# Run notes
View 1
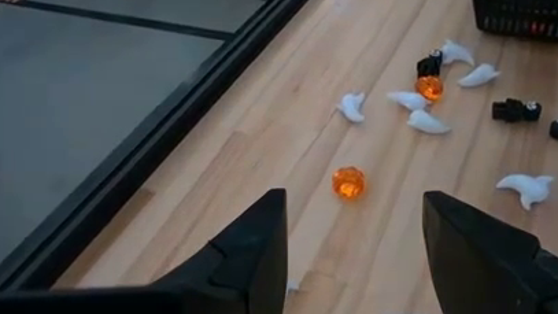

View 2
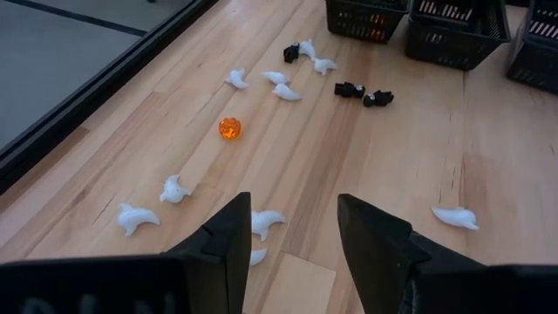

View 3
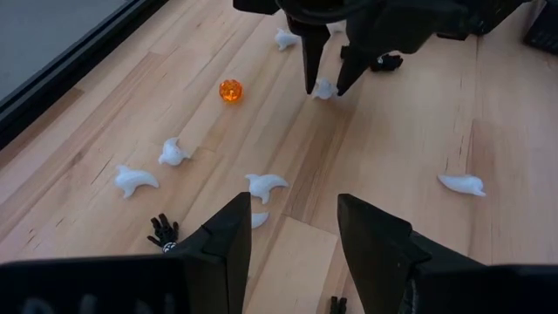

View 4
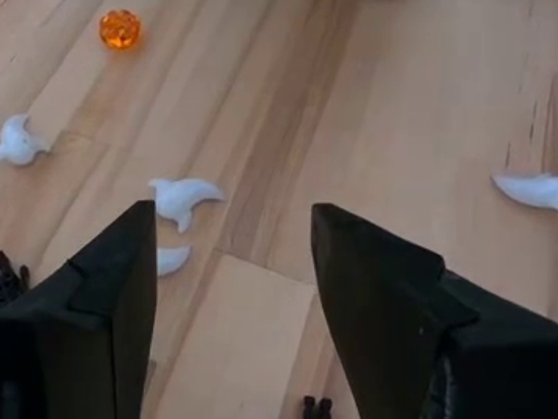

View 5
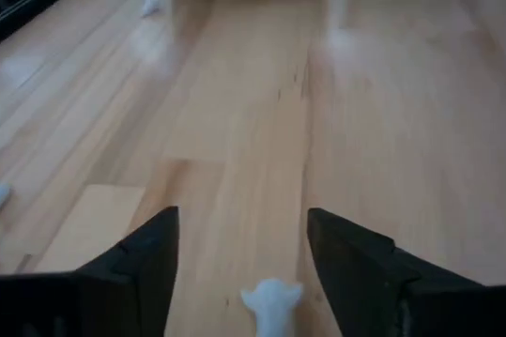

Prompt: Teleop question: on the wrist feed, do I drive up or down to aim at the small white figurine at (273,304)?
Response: down

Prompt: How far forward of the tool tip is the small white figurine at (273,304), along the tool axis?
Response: 0.2 inches

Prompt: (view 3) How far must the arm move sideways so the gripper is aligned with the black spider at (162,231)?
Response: left 3.8 inches

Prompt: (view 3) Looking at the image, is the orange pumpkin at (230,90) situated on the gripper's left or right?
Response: left

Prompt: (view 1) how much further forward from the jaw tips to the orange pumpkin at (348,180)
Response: 7.2 inches

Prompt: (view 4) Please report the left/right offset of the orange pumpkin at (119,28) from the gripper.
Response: left 2.4 inches

